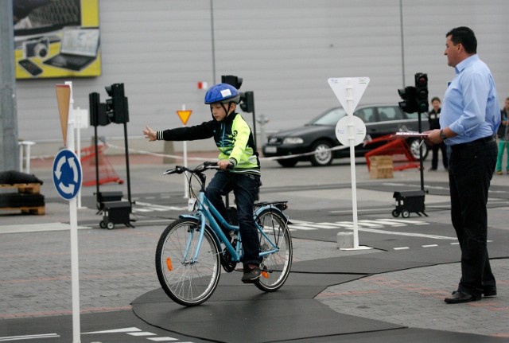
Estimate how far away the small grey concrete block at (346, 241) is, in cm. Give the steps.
Opposite edges: (345, 231), (345, 248)
Physical span ≈ 21.0 cm
Span in the image = 248 − 231 = 17 px
Focal length ≈ 1080 px
Depth = focal length × physical span / span in the image = 1080 × 21.0 / 17 = 1334.1 cm
